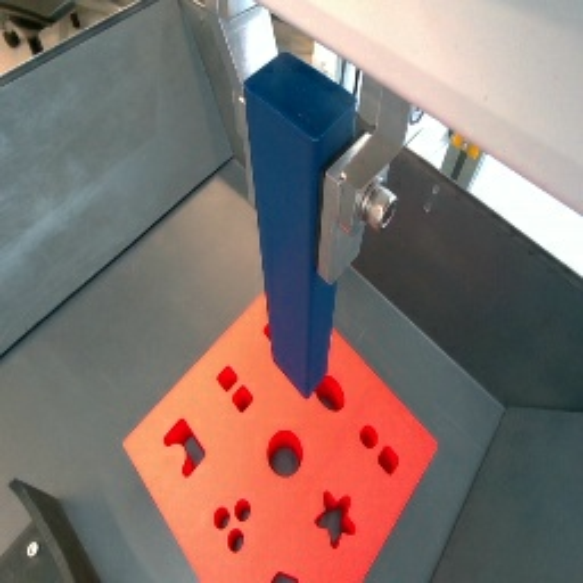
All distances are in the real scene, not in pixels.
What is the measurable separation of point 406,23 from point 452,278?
0.396m

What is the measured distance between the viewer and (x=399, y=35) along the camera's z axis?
7.1cm

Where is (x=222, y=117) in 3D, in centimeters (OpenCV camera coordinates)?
(-10.5, -21.7, 59.0)

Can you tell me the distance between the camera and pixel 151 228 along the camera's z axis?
0.539 meters

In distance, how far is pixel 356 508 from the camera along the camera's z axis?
33.7 centimetres

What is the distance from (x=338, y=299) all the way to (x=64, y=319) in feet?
1.214

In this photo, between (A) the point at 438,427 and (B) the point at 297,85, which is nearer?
(B) the point at 297,85

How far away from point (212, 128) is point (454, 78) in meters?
0.566

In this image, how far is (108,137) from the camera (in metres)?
0.505

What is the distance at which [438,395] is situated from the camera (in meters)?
0.439

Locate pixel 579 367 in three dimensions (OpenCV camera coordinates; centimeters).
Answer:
(29.9, 5.8, 35.8)

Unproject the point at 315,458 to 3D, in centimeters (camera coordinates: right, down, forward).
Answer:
(3.1, 12.6, 35.6)

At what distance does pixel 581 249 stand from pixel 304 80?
469 millimetres

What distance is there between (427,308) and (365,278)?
9.0 centimetres

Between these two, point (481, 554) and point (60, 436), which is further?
point (60, 436)

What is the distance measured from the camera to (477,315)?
417mm

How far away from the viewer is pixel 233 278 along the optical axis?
1.656 feet

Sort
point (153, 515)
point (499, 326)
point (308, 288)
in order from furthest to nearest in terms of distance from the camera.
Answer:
point (499, 326), point (153, 515), point (308, 288)

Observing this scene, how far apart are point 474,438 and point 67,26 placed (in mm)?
2386

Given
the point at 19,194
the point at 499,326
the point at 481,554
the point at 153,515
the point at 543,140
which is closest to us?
the point at 543,140

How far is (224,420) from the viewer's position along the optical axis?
1.214 feet

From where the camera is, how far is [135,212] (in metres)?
0.525

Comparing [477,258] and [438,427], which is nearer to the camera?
[477,258]
